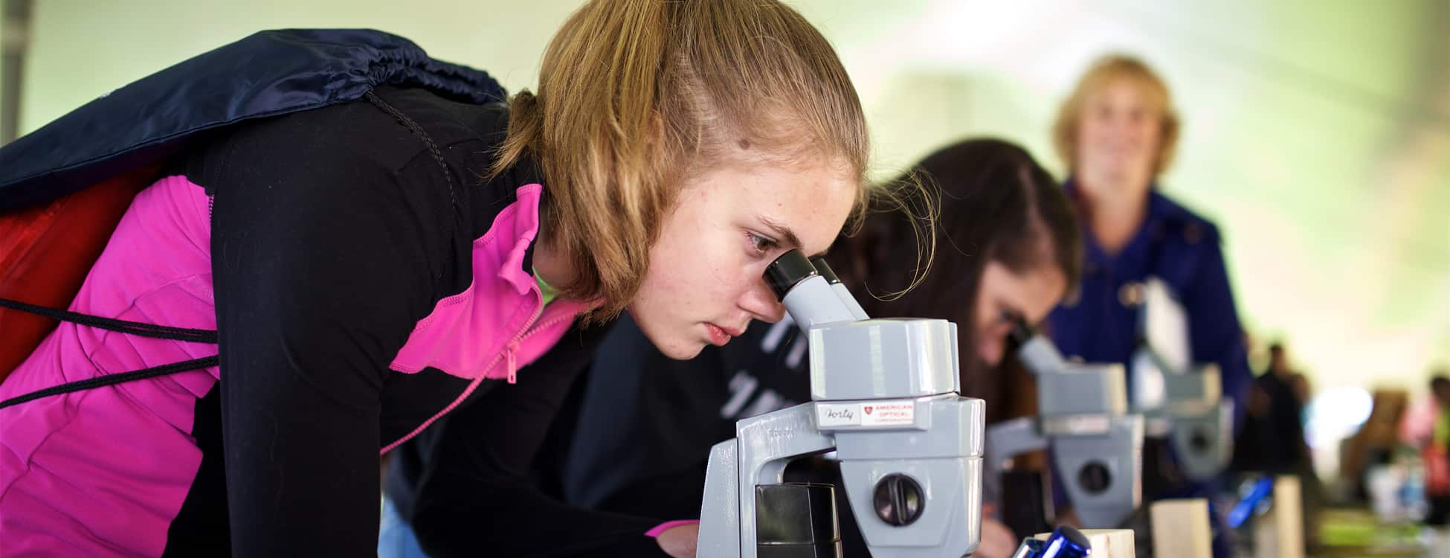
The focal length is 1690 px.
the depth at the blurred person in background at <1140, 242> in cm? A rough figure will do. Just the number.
309
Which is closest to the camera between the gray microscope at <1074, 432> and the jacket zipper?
jacket zipper
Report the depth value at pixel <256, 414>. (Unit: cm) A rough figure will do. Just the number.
131
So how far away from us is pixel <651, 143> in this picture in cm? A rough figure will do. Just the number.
147
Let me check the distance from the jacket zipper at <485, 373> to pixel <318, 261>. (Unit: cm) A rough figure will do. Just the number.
33
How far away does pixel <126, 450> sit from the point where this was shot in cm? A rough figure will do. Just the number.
146
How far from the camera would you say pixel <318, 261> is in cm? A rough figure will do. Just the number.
132
